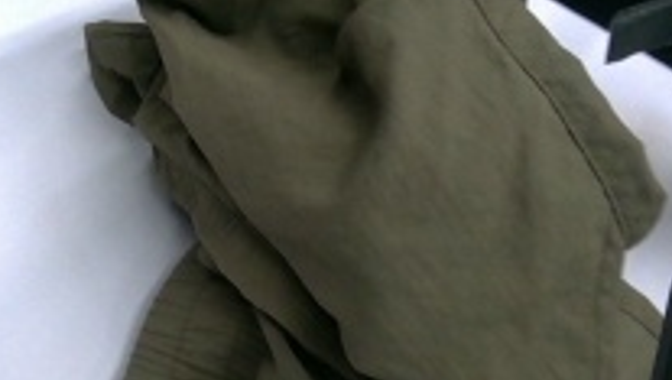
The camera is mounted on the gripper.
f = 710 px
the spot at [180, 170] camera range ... 26.3 centimetres
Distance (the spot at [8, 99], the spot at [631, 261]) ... 33.7 centimetres
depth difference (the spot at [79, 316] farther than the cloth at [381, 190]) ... 6.9 centimetres
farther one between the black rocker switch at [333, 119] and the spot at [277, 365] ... not in view
